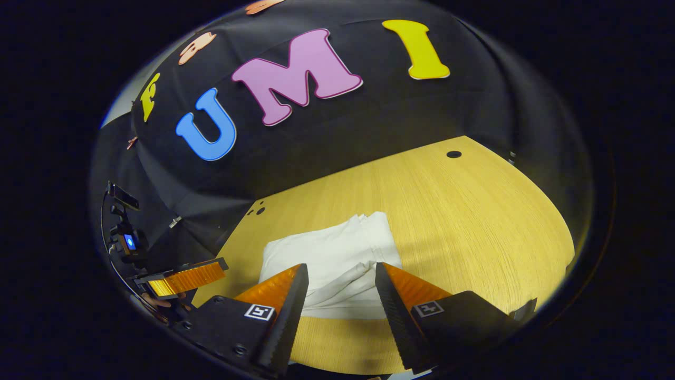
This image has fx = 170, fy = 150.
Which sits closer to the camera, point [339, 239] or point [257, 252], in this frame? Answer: Point [339, 239].
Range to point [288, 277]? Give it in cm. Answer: About 11.8 cm.
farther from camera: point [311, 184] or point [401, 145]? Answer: Point [311, 184].
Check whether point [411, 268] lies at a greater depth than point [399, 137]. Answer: No.
